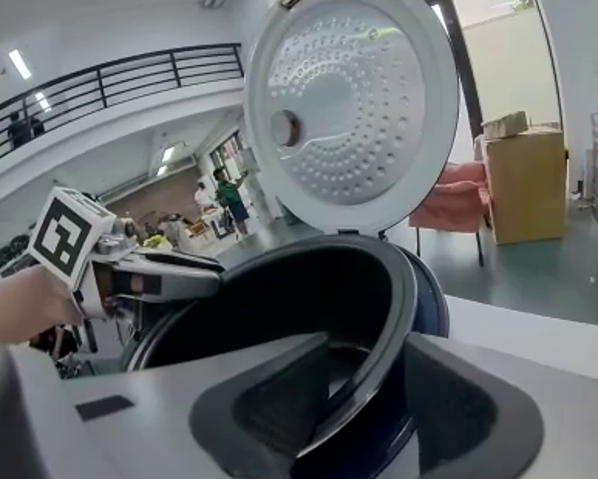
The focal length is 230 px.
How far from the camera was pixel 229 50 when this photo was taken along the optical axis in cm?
387.8

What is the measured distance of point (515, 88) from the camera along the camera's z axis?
56.84 inches

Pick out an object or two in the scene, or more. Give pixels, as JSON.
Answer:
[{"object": "lip", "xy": [366, 408]}]

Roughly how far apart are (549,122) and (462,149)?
1067 mm

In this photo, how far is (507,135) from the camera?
0.96 metres

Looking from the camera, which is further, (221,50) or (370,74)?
(221,50)

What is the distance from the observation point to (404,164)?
18.3cm

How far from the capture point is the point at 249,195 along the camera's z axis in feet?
16.74

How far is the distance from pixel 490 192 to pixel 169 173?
8535 millimetres

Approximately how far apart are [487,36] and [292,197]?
2.99m

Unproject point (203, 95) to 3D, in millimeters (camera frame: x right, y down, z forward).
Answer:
(-1734, -2362, 3602)

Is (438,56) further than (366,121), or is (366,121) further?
(366,121)

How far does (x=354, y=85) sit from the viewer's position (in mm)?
186

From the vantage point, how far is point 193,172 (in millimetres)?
7878

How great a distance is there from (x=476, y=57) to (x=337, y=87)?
290.2 centimetres

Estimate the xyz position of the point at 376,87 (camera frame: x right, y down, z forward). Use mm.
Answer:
(61, -134, 172)

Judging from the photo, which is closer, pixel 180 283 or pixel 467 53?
pixel 180 283

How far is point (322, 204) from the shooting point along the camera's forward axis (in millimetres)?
265
